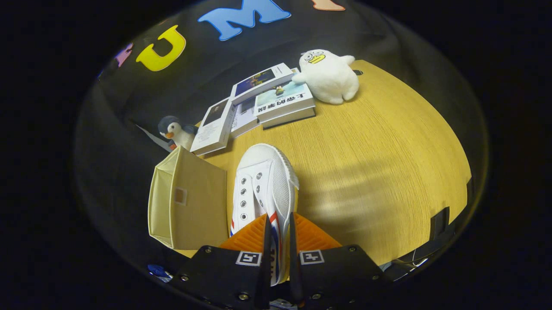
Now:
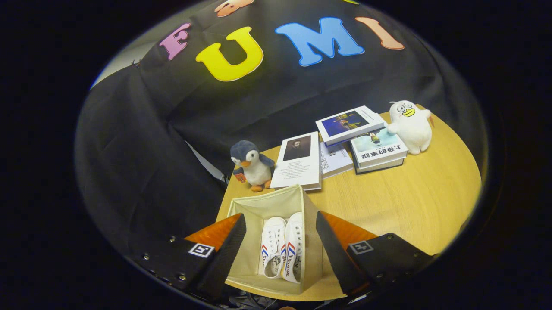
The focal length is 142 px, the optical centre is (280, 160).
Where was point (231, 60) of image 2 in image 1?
[161, 53]
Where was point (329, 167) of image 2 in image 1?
[237, 125]
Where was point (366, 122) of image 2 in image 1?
[273, 76]
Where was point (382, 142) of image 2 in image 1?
[285, 93]
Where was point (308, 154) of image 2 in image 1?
[219, 116]
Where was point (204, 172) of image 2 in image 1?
[161, 152]
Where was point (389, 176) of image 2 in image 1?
[295, 128]
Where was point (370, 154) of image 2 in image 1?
[267, 106]
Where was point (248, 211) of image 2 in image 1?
[171, 175]
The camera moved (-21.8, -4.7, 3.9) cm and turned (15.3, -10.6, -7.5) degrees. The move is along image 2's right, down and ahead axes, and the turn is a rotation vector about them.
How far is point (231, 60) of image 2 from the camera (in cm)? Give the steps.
In image 1: (161, 53)
Lens distortion: too large to triangulate
Estimated depth ≈ 50.9 cm
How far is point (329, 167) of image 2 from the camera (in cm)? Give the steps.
In image 1: (237, 125)
Lens distortion: too large to triangulate
Estimated depth ≈ 46.7 cm
